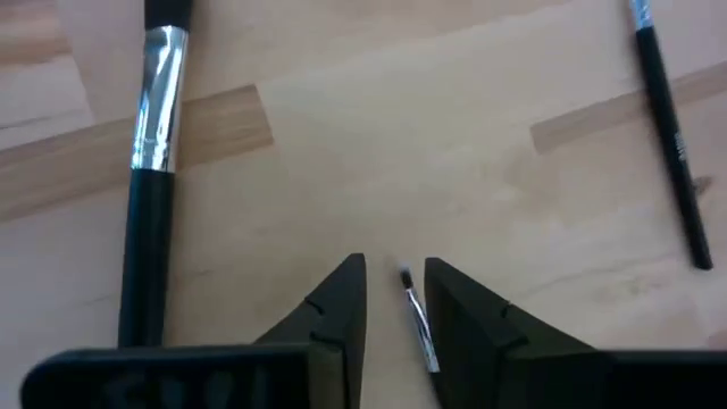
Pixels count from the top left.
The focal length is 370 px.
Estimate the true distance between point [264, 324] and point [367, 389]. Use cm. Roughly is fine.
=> They're about 5 cm apart.
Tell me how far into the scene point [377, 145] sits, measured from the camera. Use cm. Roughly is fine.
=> Roughly 14 cm from the viewpoint.
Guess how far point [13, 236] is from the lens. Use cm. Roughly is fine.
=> 12 cm.
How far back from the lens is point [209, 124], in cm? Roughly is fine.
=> About 13 cm from the camera.
